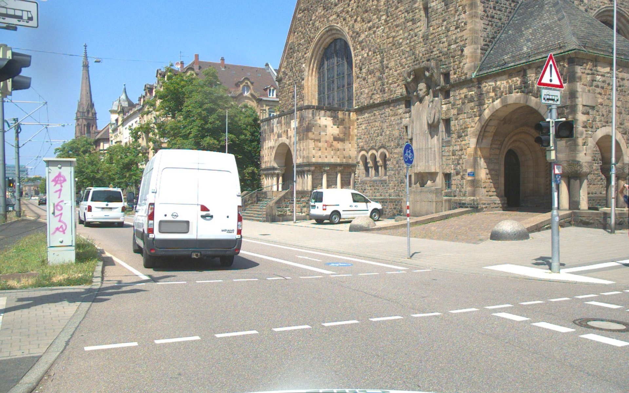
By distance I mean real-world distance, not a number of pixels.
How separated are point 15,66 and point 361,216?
60.7 ft

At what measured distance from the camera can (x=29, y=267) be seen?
1044cm

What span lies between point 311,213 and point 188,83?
30897mm

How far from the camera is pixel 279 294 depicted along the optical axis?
346 inches

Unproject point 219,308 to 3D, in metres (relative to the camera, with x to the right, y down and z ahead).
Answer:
(-1.41, 1.54, 7.42)

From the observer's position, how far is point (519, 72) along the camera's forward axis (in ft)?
76.9

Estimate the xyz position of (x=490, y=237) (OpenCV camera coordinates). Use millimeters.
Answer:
(6050, 1504, 18732)

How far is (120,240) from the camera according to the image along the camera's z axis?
65.0ft

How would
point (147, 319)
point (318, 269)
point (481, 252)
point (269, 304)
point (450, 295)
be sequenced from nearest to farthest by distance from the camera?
point (147, 319) → point (269, 304) → point (450, 295) → point (318, 269) → point (481, 252)

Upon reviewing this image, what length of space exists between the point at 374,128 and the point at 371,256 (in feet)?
63.0

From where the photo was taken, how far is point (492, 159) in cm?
2641

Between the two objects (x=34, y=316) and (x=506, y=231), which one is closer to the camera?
(x=34, y=316)

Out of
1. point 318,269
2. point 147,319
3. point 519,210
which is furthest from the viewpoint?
point 519,210

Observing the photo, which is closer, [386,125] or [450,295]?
[450,295]

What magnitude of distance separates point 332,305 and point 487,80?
1999 cm

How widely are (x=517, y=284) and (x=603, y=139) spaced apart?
15747 millimetres

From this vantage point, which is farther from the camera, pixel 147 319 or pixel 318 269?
pixel 318 269

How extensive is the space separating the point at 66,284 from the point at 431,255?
9.33m

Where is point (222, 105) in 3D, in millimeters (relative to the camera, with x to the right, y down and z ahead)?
(-8246, -7093, 44843)

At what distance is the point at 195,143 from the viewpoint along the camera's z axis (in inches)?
1749

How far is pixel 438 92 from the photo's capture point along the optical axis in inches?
1099

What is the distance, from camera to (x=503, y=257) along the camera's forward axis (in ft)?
45.5

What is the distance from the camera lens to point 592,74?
21.6 m
